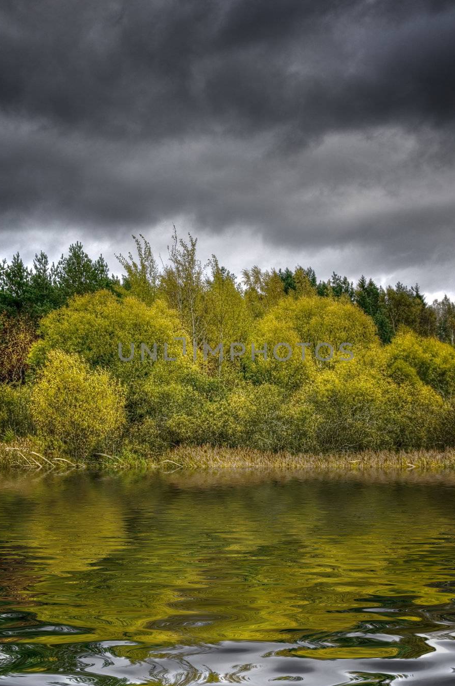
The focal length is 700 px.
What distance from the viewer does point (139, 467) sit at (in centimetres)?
4092

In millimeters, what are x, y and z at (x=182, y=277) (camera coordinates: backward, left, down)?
(-65912, 4222, -6148)

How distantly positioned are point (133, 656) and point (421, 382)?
5029 centimetres

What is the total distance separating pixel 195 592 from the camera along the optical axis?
7460mm

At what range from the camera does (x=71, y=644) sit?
5.07 meters

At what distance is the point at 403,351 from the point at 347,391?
55.1ft

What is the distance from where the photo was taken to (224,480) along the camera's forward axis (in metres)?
30.2

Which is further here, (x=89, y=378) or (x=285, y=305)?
(x=285, y=305)

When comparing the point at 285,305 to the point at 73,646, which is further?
the point at 285,305

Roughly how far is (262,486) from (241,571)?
18.5 m

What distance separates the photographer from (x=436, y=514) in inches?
673

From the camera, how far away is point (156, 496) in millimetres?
23415

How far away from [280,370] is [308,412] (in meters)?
14.0

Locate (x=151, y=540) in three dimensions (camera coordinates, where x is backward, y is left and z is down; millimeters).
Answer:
(-12583, 1382, 3575)

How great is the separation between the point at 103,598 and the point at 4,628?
1.60 meters

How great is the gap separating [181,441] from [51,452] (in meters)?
8.14

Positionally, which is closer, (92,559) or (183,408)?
(92,559)

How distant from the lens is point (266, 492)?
24.5 metres

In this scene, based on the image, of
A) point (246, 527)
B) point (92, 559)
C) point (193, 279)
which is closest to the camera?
point (92, 559)

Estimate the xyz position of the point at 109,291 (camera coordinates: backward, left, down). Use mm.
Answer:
(-62174, 10487, -4612)

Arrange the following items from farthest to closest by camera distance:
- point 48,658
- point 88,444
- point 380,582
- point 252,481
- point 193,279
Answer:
1. point 193,279
2. point 88,444
3. point 252,481
4. point 380,582
5. point 48,658

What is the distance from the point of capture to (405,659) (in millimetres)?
4619

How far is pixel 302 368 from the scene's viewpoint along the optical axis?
182 feet
